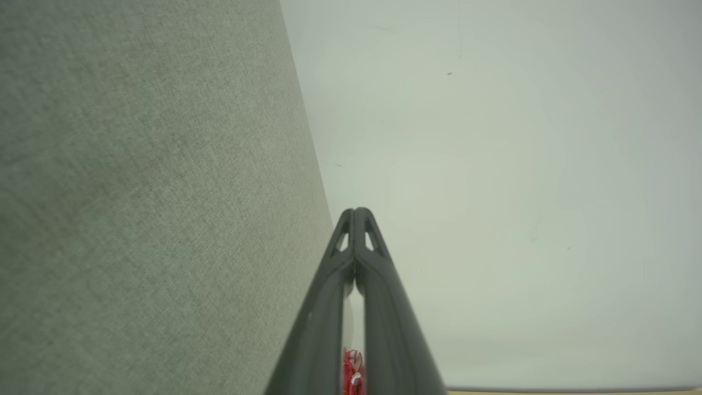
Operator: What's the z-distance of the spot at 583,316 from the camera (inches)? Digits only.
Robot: 26.8
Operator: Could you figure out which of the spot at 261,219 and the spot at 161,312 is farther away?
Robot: spot at 261,219
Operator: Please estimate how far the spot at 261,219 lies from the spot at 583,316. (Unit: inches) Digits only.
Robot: 34.0
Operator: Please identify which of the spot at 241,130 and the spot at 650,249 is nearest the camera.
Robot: spot at 241,130
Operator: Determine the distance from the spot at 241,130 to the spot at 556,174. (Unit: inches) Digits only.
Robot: 23.0
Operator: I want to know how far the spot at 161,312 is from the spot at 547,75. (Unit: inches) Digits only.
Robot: 24.4
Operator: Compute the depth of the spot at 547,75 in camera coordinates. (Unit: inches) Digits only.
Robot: 17.9
